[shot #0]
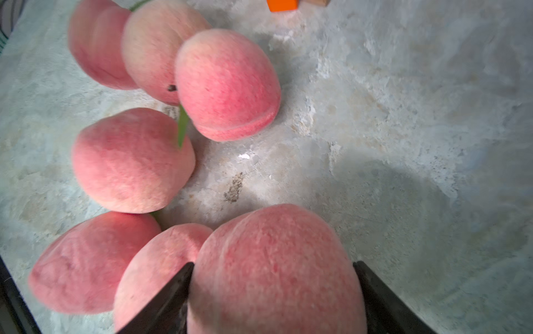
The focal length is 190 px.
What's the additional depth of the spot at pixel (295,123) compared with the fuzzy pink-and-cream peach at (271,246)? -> 9.3 cm
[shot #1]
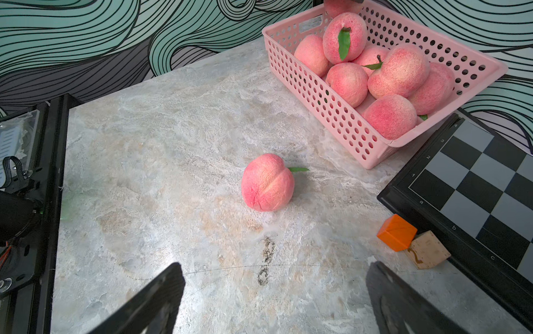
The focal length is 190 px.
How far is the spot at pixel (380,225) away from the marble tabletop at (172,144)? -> 38.0 cm
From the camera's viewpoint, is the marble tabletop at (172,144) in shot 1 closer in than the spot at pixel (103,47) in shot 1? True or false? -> true
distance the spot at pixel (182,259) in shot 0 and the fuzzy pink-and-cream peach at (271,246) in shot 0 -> 6.9 cm
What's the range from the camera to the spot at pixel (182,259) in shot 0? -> 10.9 cm
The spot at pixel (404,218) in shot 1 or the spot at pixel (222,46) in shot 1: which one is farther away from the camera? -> the spot at pixel (222,46) in shot 1
